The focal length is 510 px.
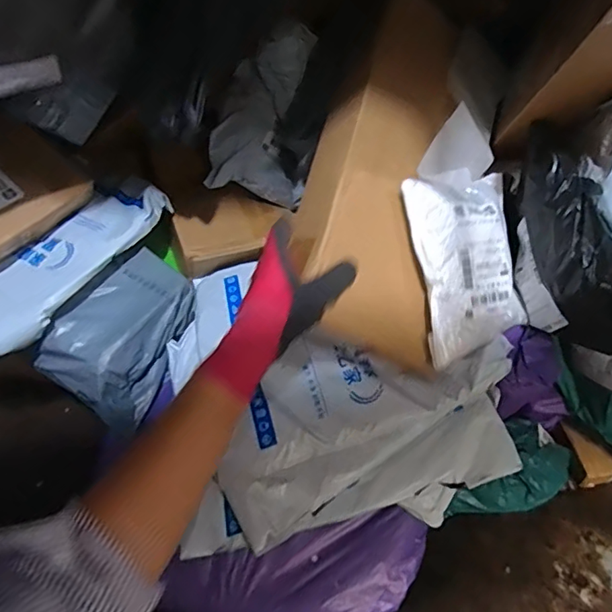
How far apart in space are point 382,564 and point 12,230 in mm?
529

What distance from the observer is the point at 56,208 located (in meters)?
0.624

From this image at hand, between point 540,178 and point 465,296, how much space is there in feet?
0.505

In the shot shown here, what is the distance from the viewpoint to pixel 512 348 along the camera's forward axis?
0.566 metres

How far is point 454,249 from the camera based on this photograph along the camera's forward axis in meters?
0.528

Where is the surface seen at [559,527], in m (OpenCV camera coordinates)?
(0.297, 0.256, 0.598)

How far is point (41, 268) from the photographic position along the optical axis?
0.619 metres

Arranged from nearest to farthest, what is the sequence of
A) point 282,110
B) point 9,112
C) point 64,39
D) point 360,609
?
point 64,39, point 360,609, point 9,112, point 282,110

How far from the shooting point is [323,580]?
0.536m

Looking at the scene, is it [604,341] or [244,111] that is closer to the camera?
[604,341]

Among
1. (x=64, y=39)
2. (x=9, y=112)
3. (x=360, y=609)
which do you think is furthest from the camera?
(x=9, y=112)

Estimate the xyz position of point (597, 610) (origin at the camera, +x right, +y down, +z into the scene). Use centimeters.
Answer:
(28.5, 29.4, 50.5)

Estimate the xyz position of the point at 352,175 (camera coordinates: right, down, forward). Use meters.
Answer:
(0.048, -0.132, 0.499)

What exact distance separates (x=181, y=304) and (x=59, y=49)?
0.307 metres

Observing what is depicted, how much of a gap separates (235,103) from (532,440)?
0.579m

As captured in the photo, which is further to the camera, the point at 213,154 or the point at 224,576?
the point at 213,154

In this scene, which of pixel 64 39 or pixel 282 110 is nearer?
pixel 64 39

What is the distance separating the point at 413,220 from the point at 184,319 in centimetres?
31.8

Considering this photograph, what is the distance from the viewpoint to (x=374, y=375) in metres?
0.589

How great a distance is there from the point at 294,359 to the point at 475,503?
27.2cm

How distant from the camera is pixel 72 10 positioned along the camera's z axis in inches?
17.13

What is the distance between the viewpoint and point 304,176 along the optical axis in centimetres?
55.3

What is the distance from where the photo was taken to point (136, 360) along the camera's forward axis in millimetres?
628
